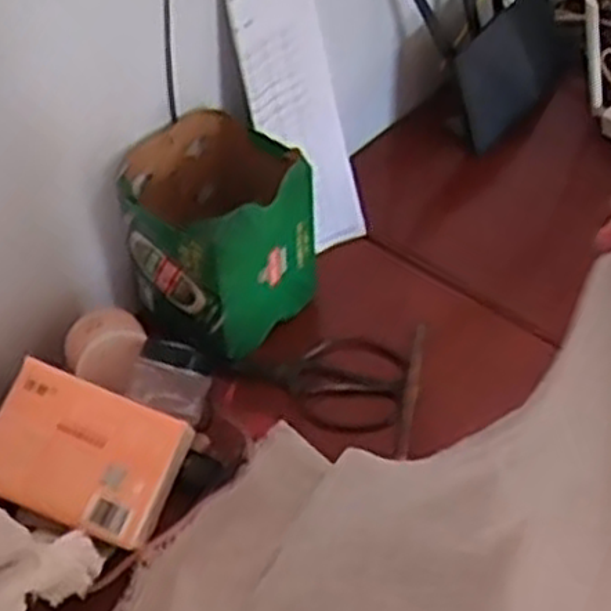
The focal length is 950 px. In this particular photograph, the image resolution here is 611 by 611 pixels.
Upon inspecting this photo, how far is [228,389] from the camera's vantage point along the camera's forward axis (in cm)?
86.4

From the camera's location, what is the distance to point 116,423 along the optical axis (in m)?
0.728

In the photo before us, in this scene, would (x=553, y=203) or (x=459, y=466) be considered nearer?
(x=459, y=466)

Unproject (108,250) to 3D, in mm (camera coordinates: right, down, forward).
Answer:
(-179, -50, 867)

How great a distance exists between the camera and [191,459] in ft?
2.608

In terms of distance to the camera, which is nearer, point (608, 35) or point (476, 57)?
point (476, 57)

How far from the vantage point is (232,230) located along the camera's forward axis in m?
0.779

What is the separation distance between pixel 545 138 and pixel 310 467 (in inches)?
20.21

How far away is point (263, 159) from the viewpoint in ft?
2.845

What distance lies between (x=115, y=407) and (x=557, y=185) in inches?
22.78

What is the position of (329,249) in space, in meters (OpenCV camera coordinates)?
(0.026, -0.060, 1.007)

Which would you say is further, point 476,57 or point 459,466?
point 476,57

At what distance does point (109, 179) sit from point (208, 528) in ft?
1.027

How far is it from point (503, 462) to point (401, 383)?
18.4 centimetres

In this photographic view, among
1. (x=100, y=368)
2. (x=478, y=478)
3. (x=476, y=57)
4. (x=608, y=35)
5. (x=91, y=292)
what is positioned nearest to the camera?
(x=478, y=478)

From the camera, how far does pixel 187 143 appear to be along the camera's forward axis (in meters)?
0.866

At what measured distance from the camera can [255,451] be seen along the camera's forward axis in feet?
2.654

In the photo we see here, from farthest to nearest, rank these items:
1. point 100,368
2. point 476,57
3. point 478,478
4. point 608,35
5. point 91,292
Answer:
point 608,35
point 476,57
point 91,292
point 100,368
point 478,478

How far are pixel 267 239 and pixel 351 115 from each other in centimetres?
38.7

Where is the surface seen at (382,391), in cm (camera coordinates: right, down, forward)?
(7.0, 7.9, 86.7)

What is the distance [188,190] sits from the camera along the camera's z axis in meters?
0.899

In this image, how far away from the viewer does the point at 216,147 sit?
87.6 centimetres

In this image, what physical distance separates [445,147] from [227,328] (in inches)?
16.27
